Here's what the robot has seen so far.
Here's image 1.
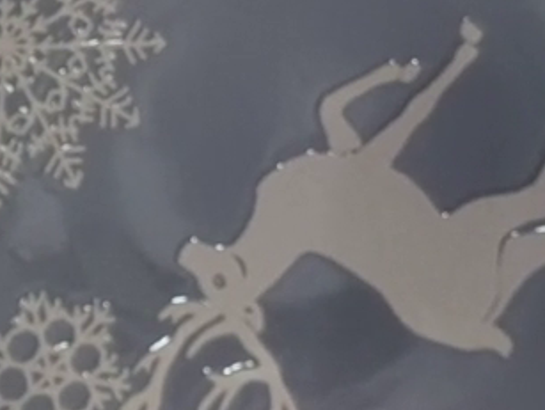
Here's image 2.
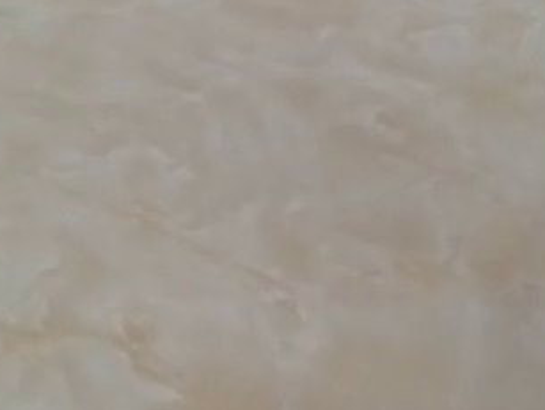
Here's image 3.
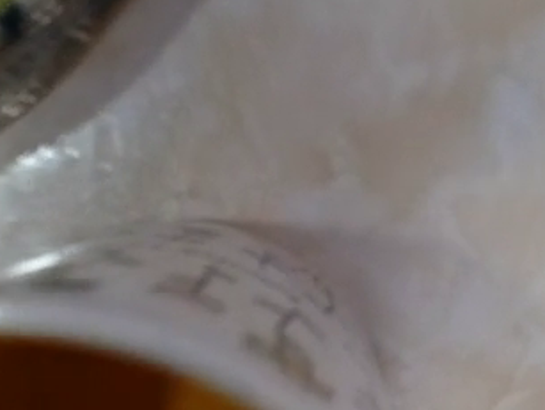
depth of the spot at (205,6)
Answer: Close to 19.5 cm.
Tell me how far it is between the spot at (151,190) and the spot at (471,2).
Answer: Just about 8.1 cm.
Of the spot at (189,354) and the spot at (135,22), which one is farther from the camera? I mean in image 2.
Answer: The spot at (135,22).
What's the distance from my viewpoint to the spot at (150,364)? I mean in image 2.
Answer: It's 22.2 cm away.
